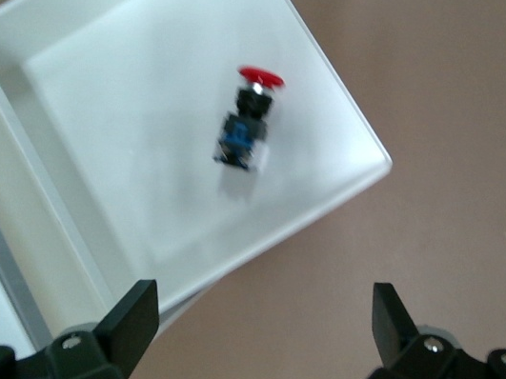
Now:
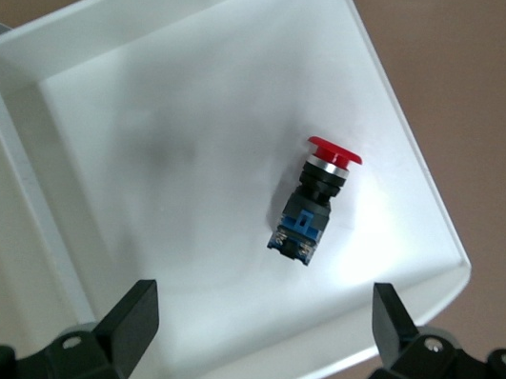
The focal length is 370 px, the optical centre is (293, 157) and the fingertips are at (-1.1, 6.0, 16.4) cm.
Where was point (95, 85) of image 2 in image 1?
[68, 58]
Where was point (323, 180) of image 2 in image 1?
[252, 99]
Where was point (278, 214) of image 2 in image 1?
[221, 133]
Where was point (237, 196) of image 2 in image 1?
[191, 131]
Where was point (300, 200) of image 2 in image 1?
[236, 118]
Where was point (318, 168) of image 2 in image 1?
[248, 91]
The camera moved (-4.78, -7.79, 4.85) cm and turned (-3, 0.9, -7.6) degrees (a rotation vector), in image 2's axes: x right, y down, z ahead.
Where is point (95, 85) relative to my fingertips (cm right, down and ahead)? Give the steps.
In image 1: (68, 58)
Lens distortion: small
With the camera's turn undone = (68, 58) rotated by (3, -0.9, 7.6) degrees = (73, 6)
Disparity in y = 6 - 85 = -79 px
Pixels from centre = 6 - 157 = -151 px
Depth = (focal length * move down - pixels from centre * move ahead) / disparity = (370 * (-7.79) - (-151) * 4.85) / (-79) = (-2882.3 - (-732.35)) / (-79) = -2149.95 / (-79) = 27.2 cm
Right of the camera ≈ -14.7 cm
Down from the camera ≈ -5.4 cm
Offset = (right, down, depth) - fingertips = (-14.7, -5.4, 27.2) - (-1.1, 6.0, 16.4) = (-13.6, -11.4, 10.8) cm
Between the fingers? no
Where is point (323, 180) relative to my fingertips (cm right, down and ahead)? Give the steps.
In image 1: (252, 99)
Lens distortion: small
With the camera's turn undone = (252, 99) rotated by (3, -0.9, 7.6) degrees = (255, 74)
Disparity in y = 74 - 180 = -106 px
Pixels from centre = 74 - 157 = -83 px
Depth = (focal length * move down - pixels from centre * move ahead) / disparity = (370 * (-7.79) - (-83) * 4.85) / (-106) = (-2882.3 - (-402.55)) / (-106) = -2479.75 / (-106) = 23.4 cm
Right of the camera = (x - centre x) * depth / focal length = (323 - 293) * 23.4 / 370 = 1.9 cm
Down from the camera = (y - centre y) * depth / focal length = (180 - 157) * 23.4 / 370 = 1.5 cm
Offset = (right, down, depth) - fingertips = (1.9, 1.5, 23.4) - (-1.1, 6.0, 16.4) = (3.0, -4.5, 7.0) cm
Between the fingers? no
